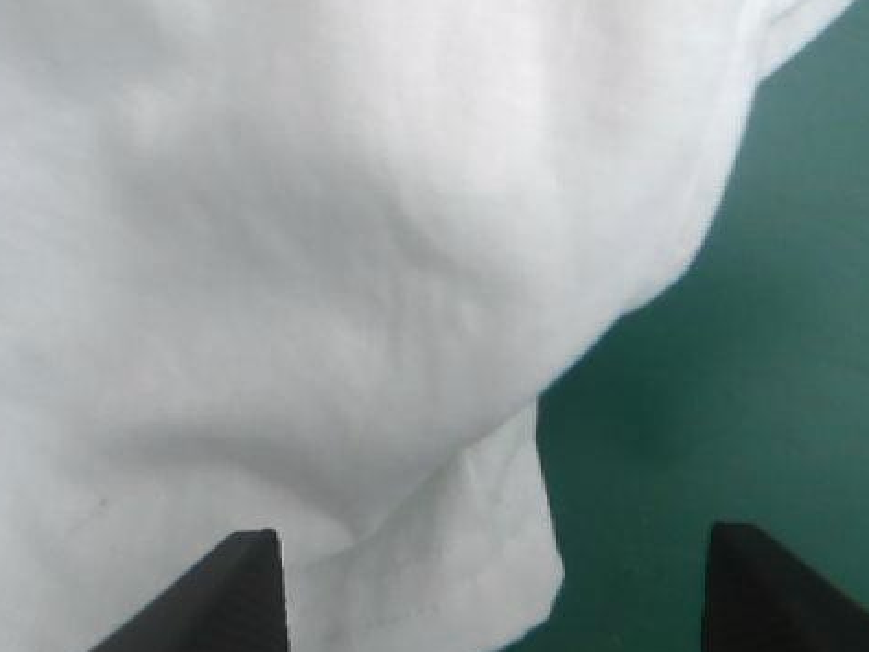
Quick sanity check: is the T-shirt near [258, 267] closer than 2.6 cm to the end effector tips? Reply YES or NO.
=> NO
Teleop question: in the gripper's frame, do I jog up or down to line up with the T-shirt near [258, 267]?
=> up
